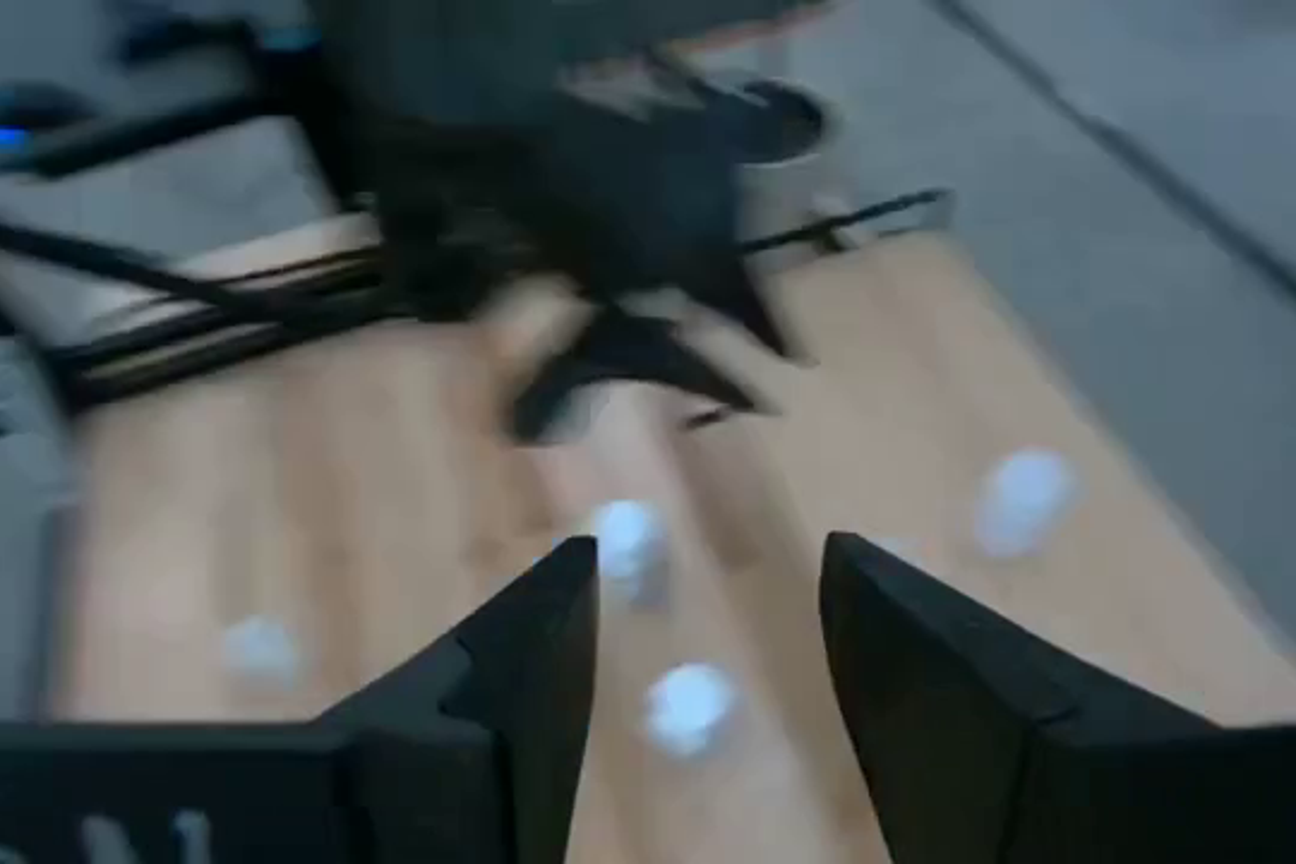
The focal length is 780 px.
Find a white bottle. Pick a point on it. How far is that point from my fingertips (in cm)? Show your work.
Where the fingertips would meet: at (716, 572), depth ≈ 10.9 cm
White bottle: at (1030, 483), depth ≈ 38.4 cm
Forward = object depth - fingertip depth = 38.4 - 10.9 = 27.5 cm
Right of the fingertips ≈ 18.3 cm
Down from the fingertips ≈ 0.3 cm
Total distance = √(forward² + right² + down²) = √(27.5² + 18.3² + 0.3²) = 33.0 cm
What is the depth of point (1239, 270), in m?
1.902
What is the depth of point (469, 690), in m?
0.063
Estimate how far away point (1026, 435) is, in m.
0.462
